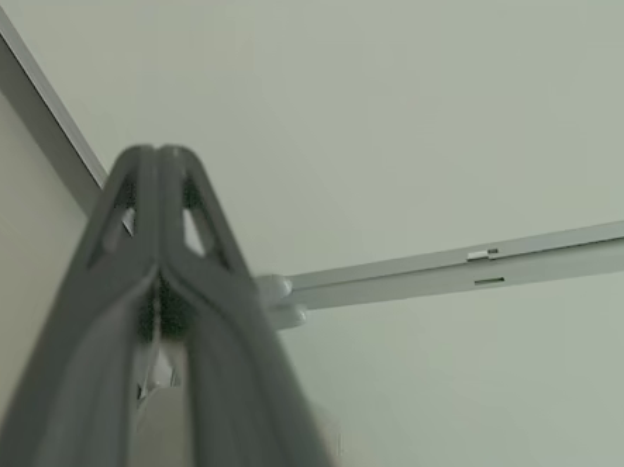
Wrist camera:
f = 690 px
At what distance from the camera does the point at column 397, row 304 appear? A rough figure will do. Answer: I'd say 100 cm.
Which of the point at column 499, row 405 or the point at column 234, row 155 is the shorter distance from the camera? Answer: The point at column 234, row 155 is nearer.
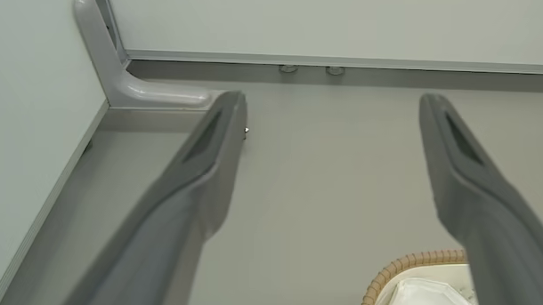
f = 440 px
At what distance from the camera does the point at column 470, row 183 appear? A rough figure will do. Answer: I'd say 8 cm.
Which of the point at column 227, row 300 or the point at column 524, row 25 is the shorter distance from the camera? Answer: The point at column 227, row 300 is nearer.
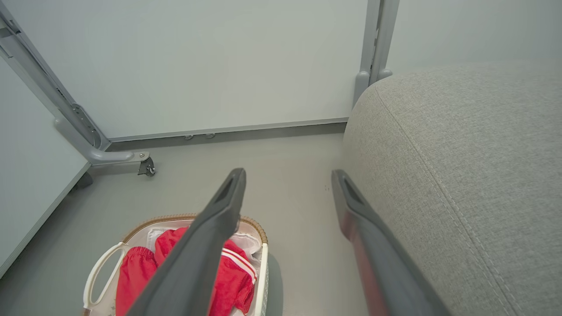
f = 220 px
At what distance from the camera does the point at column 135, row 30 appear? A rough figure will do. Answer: I'd say 57 cm.
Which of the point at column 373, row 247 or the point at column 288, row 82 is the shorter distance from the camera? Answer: The point at column 373, row 247 is nearer.
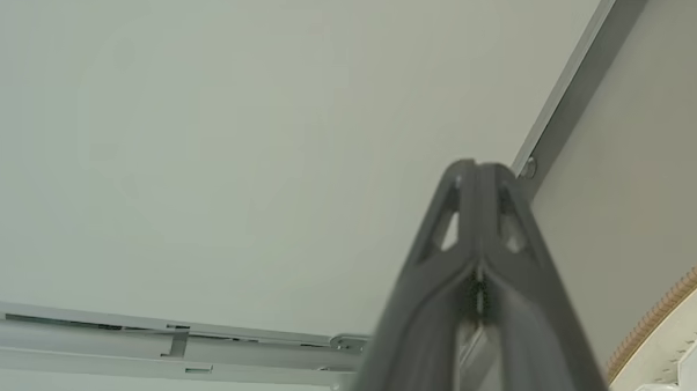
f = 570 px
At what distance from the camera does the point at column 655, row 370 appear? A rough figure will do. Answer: I'd say 46 cm.
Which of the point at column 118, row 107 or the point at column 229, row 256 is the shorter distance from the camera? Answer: The point at column 118, row 107 is nearer.
